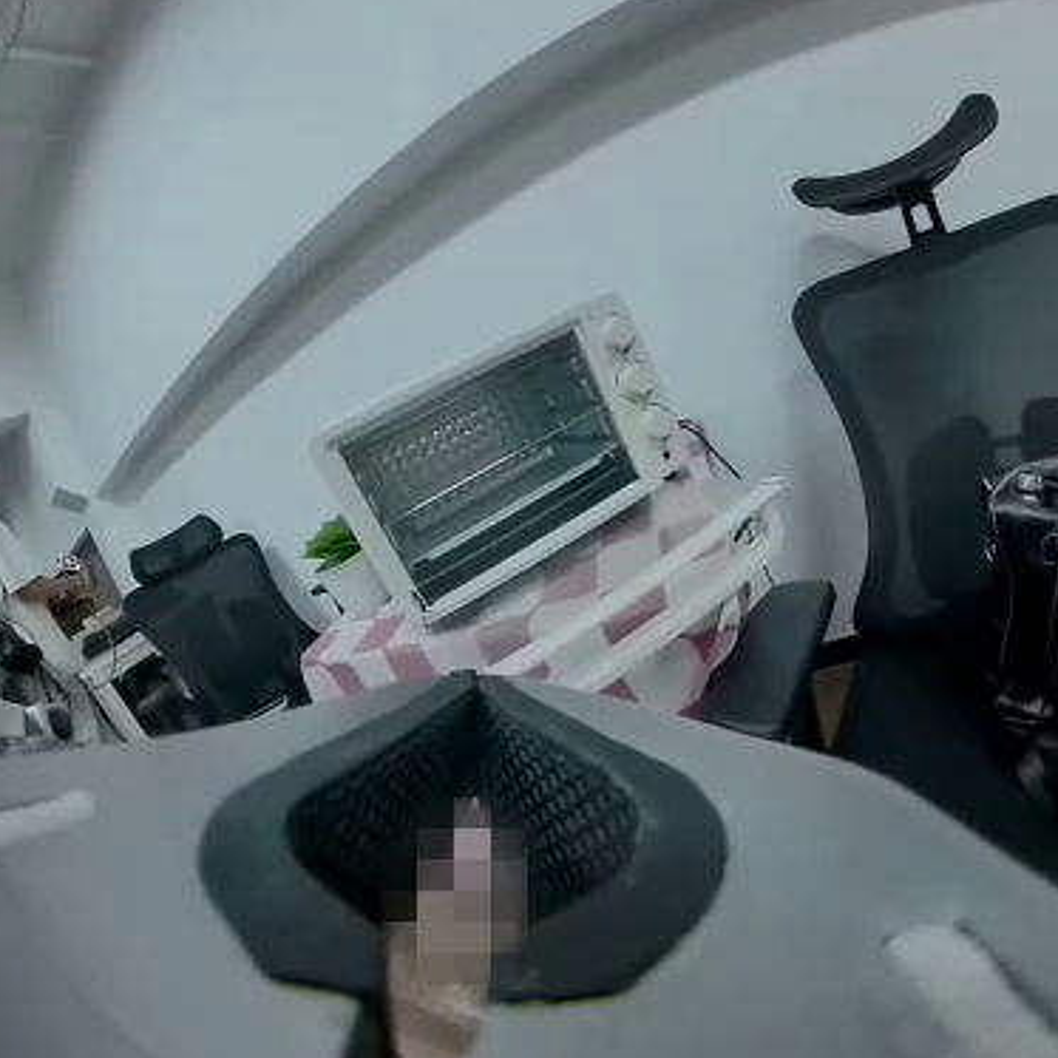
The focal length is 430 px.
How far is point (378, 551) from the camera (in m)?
0.464
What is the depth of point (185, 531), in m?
1.392
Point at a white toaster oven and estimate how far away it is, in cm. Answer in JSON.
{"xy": [511, 455], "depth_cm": 70.5}
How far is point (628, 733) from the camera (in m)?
0.077
